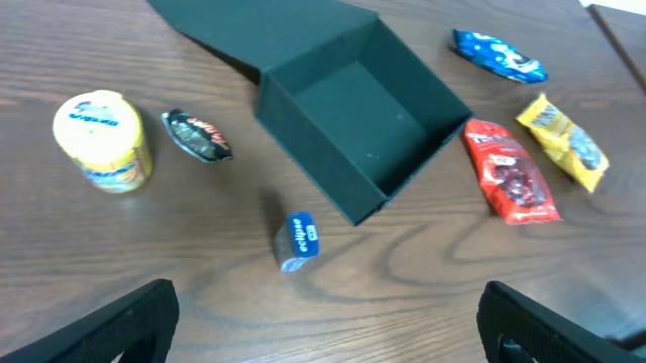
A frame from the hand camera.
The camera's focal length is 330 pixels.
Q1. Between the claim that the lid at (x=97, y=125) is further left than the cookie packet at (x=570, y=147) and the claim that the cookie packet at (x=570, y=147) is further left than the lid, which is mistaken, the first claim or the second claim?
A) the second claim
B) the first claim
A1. A) the second claim

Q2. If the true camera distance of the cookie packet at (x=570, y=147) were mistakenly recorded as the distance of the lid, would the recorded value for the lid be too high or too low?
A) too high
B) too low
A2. A) too high

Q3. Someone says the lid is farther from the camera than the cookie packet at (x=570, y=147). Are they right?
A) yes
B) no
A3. B) no

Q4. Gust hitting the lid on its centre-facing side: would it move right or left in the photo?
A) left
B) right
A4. A) left

